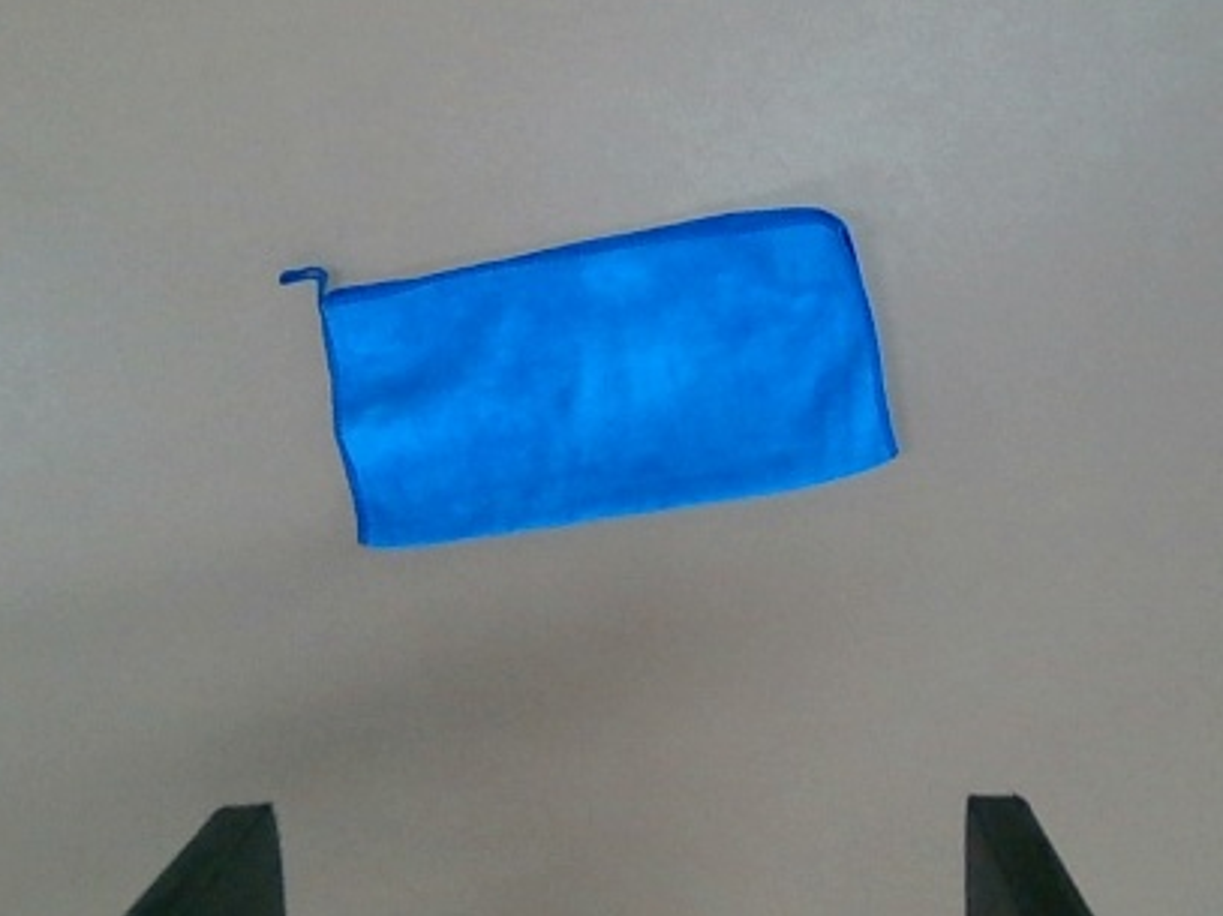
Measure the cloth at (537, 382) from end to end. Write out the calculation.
Real size ~ 29.8 cm
Opposite edges: (334, 410), (876, 336)
Size in the image = sqrt((876 - 334)**2 + (410 - 336)**2) = 547 px
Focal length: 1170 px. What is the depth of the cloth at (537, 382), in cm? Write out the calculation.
Distance = focal length * real size / size in the image = 1170 * 29.8 / 547 = 63.7 cm
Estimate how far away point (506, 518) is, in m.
0.641
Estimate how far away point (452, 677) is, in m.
0.651
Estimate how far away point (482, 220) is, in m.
0.629
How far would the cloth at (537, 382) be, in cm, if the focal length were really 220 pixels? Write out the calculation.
Distance = focal length * real size / size in the image = 220 * 29.8 / 547 = 12.0 cm
